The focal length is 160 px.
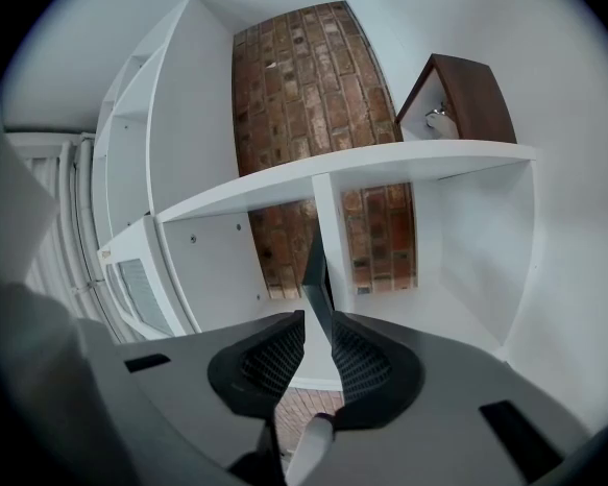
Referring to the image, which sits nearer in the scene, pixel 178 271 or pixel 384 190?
pixel 178 271

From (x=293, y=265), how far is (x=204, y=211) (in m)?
0.33

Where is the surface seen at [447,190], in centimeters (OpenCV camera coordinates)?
(29.3, -10.6, 23.6)

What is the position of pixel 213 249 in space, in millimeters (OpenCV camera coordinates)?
(-173, 14, 281)

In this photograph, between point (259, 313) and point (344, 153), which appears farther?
point (259, 313)

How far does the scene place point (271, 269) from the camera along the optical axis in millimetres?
515

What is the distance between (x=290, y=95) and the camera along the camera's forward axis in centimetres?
35.8

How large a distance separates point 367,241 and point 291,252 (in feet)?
0.75

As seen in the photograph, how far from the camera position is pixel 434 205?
0.27m

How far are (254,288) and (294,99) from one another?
54.2 cm

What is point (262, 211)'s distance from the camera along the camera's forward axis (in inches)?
18.51

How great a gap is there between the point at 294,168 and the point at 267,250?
40.5 centimetres

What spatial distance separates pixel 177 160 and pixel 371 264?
0.52 m

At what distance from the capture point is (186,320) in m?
0.22

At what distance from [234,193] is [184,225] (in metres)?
0.15

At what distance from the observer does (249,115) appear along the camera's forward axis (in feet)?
1.32

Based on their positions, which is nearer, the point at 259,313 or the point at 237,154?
the point at 259,313

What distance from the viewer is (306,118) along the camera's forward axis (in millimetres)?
368

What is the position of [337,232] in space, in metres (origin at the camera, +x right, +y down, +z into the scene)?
(0.027, -0.009, 0.125)

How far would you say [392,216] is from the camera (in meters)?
0.38

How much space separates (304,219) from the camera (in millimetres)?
446

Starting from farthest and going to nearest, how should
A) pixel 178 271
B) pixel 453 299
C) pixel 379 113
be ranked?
pixel 379 113, pixel 453 299, pixel 178 271

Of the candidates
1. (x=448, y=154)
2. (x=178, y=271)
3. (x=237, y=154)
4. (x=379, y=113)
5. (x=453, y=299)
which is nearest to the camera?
(x=448, y=154)
